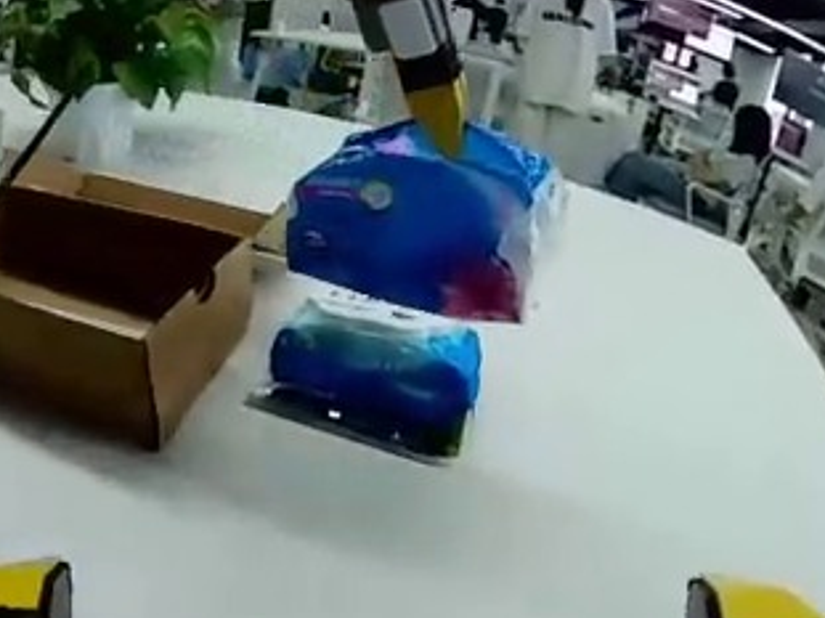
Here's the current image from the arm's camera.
### How wide does the hand have to open to take the blue tissue pack @ <412, 226>?
Around 8 centimeters

### Which of the box @ <88, 258> and the plant @ <128, 33> is at the greater distance from the camera?
The plant

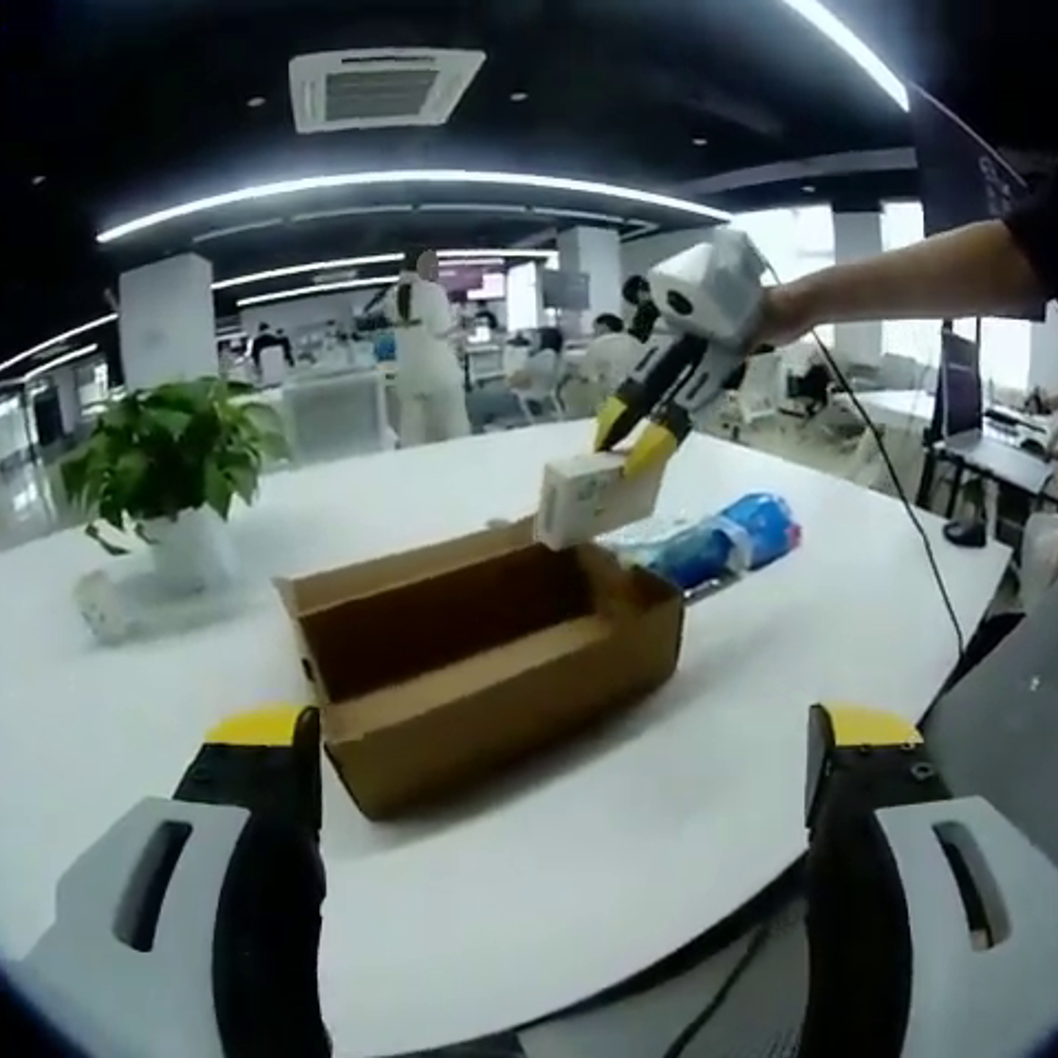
### How wide does the hand have to open to take the box @ <591, 497>?
Around 6 centimeters

### Which of the box @ <591, 497> and the green plant is at the greater distance from the camera?
The green plant

